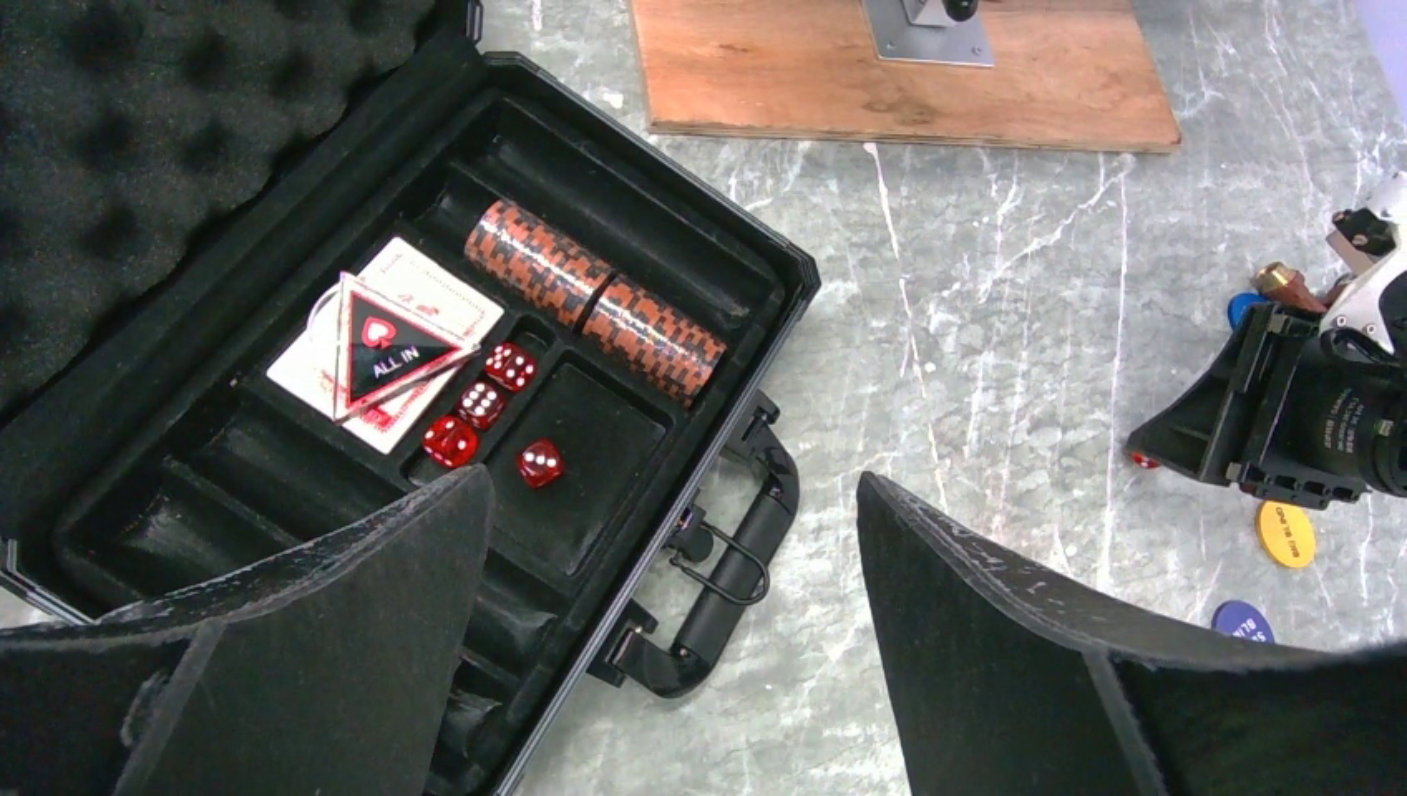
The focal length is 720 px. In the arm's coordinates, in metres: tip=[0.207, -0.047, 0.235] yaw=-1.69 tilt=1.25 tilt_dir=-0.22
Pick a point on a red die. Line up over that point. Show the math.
Red die: at (452, 440)
Going straight down, the gripper lands at: (566, 580)
Gap right in the picture ~ -0.057 m
Gap up in the picture ~ 0.061 m
Picture right, in the arm's axes = (cos(yaw), sin(yaw)) = (cos(-1.69), sin(-1.69)) = (-0.119, -0.993)
Picture up, in the arm's axes = (-sin(yaw), cos(yaw)) = (0.993, -0.119)
Move = gap right * picture right + gap up * picture up = -0.057 * (-0.119, -0.993) + 0.061 * (0.993, -0.119) = (0.067, 0.049) m
Goal = tip + move = (0.207, -0.047) + (0.067, 0.049) = (0.274, 0.002) m
Length of the move = sqrt(0.067**2 + 0.049**2) = 0.083 m
Lined up to begin with (within 0.02 m)? 0.083 >= 0.02, so no
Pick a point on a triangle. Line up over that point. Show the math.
Triangle: at (397, 349)
Going straight down, the gripper lands at: (566, 580)
Gap right in the picture ~ -0.085 m
Gap up in the picture ~ 0.098 m
Picture right, in the arm's axes = (cos(yaw), sin(yaw)) = (cos(-1.69), sin(-1.69)) = (-0.119, -0.993)
Picture up, in the arm's axes = (-sin(yaw), cos(yaw)) = (0.993, -0.119)
Move = gap right * picture right + gap up * picture up = -0.085 * (-0.119, -0.993) + 0.098 * (0.993, -0.119) = (0.107, 0.073) m
Goal = tip + move = (0.207, -0.047) + (0.107, 0.073) = (0.314, 0.026) m
Length of the move = sqrt(0.107**2 + 0.073**2) = 0.130 m
Lined up to begin with (within 0.02 m)? 0.130 >= 0.02, so no
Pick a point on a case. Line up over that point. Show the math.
Case: at (178, 471)
Going straight down, the gripper lands at: (566, 580)
Gap right in the picture ~ -0.165 m
Gap up in the picture ~ 0.038 m
Picture right, in the arm's axes = (cos(yaw), sin(yaw)) = (cos(-1.69), sin(-1.69)) = (-0.119, -0.993)
Picture up, in the arm's axes = (-sin(yaw), cos(yaw)) = (0.993, -0.119)
Move = gap right * picture right + gap up * picture up = -0.165 * (-0.119, -0.993) + 0.038 * (0.993, -0.119) = (0.057, 0.159) m
Goal = tip + move = (0.207, -0.047) + (0.057, 0.159) = (0.264, 0.112) m
Length of the move = sqrt(0.057**2 + 0.159**2) = 0.169 m
Lined up to begin with (within 0.02 m)? 0.169 >= 0.02, so no
